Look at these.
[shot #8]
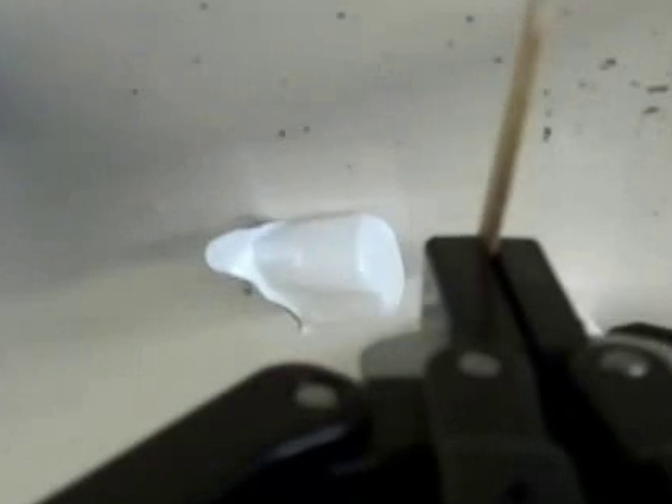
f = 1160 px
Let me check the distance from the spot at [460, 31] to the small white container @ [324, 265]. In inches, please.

2.9 inches

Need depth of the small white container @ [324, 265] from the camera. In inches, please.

11.4 inches

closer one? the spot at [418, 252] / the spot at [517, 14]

the spot at [517, 14]

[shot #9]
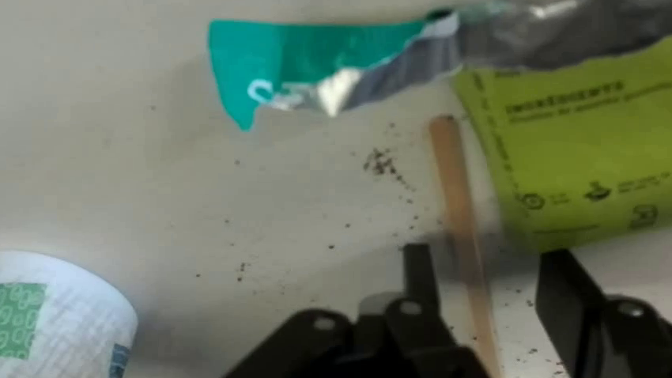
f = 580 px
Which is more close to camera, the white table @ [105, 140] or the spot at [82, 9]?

the spot at [82, 9]

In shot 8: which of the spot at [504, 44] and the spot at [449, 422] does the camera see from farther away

the spot at [504, 44]

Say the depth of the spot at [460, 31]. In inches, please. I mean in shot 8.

9.5 inches

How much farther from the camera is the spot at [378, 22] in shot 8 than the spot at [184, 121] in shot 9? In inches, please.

3.5 inches

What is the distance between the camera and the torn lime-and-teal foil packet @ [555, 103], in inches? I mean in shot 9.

4.8 inches

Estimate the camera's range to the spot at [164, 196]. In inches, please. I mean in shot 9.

6.7 inches

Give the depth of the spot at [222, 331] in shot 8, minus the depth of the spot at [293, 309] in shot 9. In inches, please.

5.8 inches

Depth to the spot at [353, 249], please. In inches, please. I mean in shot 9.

6.9 inches

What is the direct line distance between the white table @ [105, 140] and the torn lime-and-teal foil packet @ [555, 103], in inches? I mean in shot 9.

4.4 inches

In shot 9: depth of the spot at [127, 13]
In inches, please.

5.1 inches

